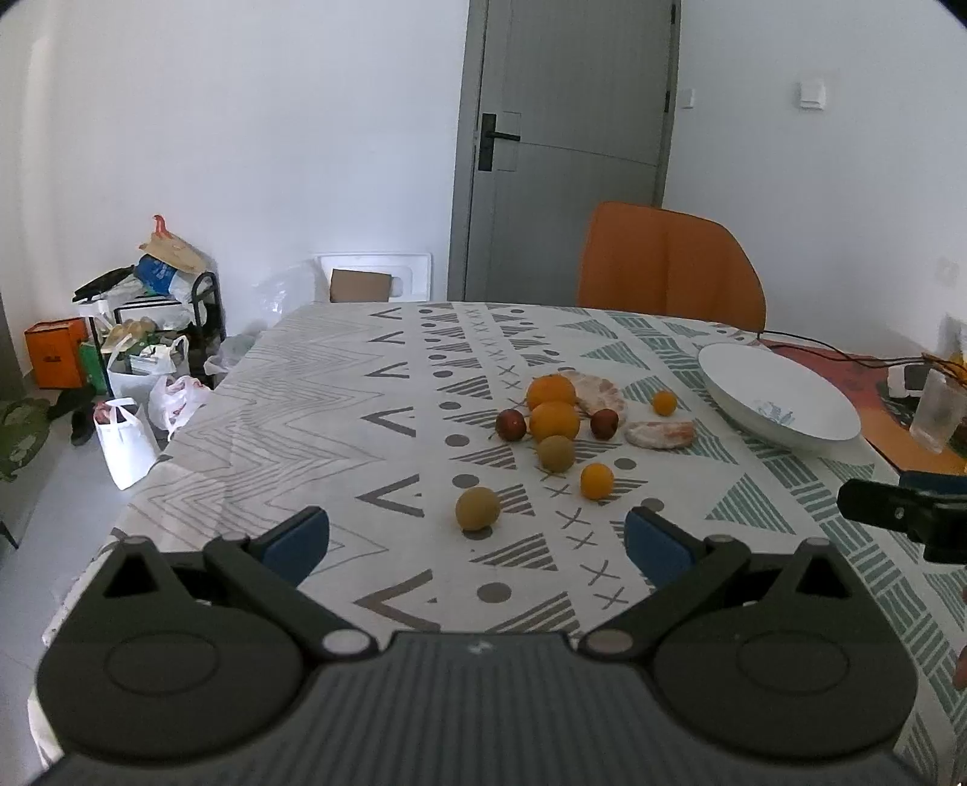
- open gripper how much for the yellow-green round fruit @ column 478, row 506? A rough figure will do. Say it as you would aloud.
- three centimetres
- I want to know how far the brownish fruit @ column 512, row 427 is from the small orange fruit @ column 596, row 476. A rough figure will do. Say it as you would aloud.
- eight centimetres
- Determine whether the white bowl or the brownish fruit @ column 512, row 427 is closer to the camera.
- the brownish fruit
